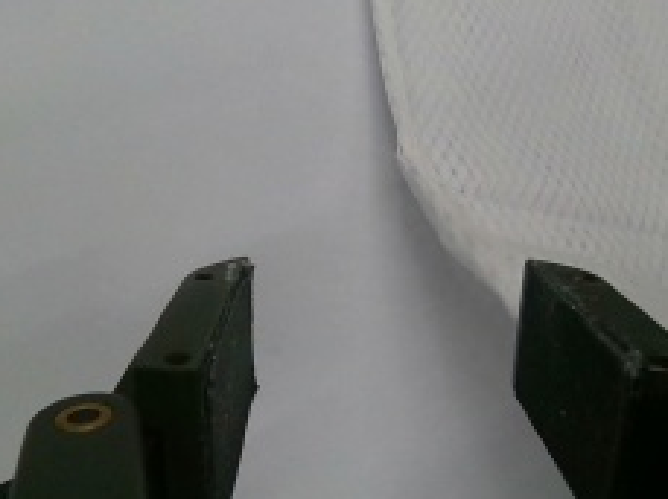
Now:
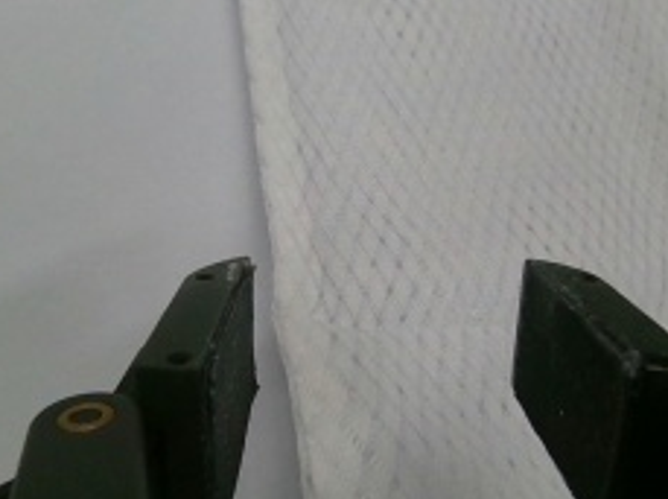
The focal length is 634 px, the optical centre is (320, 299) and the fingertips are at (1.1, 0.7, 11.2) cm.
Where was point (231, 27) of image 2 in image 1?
[364, 20]
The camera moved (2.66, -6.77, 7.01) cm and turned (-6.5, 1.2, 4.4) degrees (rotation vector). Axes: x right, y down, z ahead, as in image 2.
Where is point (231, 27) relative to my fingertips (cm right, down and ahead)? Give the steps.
Match in image 1: (364, 20)
Lens distortion: small
With the camera's turn undone = (364, 20) rotated by (6.5, -1.2, -4.4) degrees = (327, -73)
Disparity in y = -73 - 27 = -100 px
Pixels from centre = -73 - 299 = -372 px
Depth = (focal length × move down - pixels from centre × move ahead) / disparity = (634 × (-6.77) - (-372) × 7.01) / (-100) = (-4292.18 - (-2607.72)) / (-100) = -1684.46 / (-100) = 16.8 cm
Right of the camera = (x - centre x) × depth / focal length = (231 - 320) × 16.8 / 634 = -2.4 cm
Down from the camera = (y - centre y) × depth / focal length = (27 - 299) × 16.8 / 634 = -7.2 cm
Offset = (right, down, depth) - fingertips = (-2.4, -7.2, 16.8) - (1.1, 0.7, 11.2) = (-3.5, -7.9, 5.6) cm
Would closing now pinch that exact spot? no
